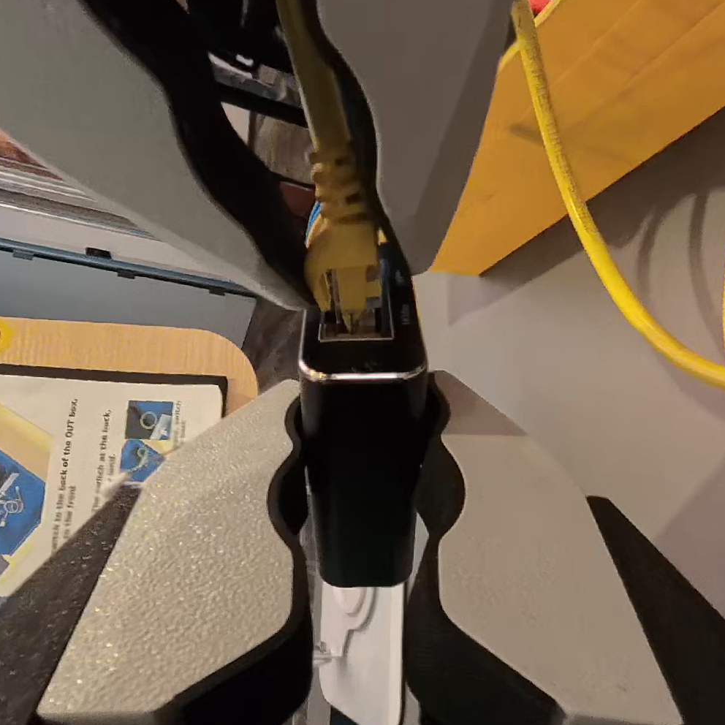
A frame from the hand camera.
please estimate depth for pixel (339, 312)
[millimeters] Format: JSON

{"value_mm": 102}

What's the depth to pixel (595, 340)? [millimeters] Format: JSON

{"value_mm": 293}

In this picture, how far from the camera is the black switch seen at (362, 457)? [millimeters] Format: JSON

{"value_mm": 104}

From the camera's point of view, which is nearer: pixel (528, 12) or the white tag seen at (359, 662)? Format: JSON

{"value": "pixel (528, 12)"}

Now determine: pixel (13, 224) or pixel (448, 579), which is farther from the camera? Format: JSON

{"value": "pixel (13, 224)"}

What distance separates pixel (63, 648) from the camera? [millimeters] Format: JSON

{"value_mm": 66}

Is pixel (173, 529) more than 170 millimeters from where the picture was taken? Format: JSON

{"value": false}

